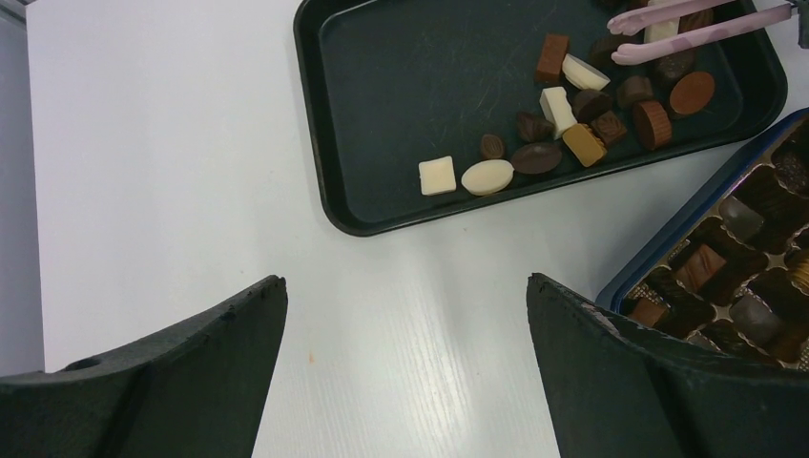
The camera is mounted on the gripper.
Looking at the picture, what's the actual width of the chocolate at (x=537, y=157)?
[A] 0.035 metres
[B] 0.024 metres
B
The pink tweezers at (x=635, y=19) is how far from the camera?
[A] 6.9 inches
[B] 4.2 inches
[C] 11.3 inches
C
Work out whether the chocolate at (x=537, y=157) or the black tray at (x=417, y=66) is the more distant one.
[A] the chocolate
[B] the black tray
B
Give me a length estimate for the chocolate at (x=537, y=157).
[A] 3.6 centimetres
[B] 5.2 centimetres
A
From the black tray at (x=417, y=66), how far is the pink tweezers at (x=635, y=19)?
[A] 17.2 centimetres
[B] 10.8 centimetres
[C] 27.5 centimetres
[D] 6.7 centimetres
A
